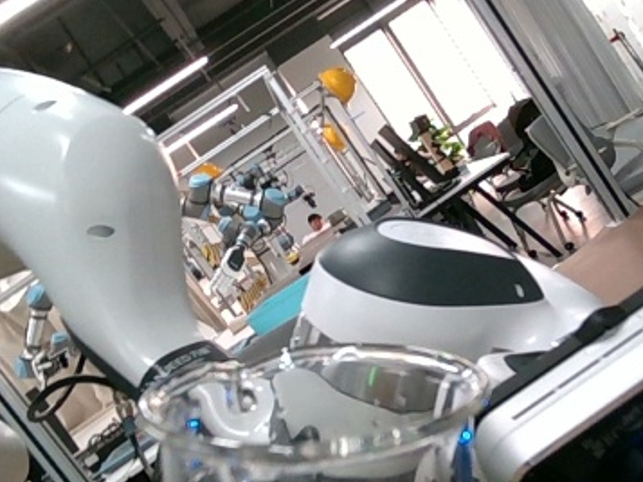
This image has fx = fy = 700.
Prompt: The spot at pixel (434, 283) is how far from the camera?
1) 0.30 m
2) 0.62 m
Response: 1) 0.30 m

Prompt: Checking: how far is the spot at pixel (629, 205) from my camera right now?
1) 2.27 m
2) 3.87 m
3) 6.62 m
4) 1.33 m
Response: 4) 1.33 m

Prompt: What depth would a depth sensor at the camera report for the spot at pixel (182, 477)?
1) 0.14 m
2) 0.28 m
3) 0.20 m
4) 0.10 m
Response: 4) 0.10 m

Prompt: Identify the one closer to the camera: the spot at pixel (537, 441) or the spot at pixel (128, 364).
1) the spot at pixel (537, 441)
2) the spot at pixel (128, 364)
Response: 1) the spot at pixel (537, 441)

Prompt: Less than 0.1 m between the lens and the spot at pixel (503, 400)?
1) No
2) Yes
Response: 1) No

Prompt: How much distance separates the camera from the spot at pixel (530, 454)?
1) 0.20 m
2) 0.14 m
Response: 1) 0.20 m

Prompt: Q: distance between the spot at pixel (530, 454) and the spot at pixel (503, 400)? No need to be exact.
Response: 0.03 m

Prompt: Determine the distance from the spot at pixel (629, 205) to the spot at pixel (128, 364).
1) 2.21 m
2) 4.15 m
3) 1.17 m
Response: 3) 1.17 m

